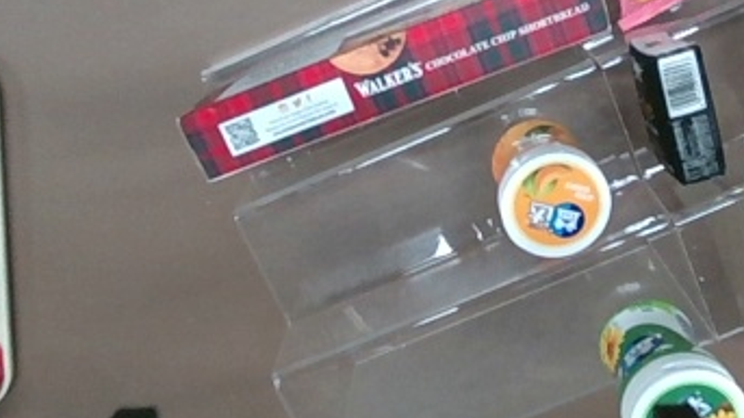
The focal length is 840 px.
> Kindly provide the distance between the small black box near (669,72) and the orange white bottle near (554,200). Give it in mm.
89 millimeters
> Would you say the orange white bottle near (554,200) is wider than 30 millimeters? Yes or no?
yes
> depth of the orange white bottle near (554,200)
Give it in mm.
410 millimeters
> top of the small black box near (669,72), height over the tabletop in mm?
144 millimeters
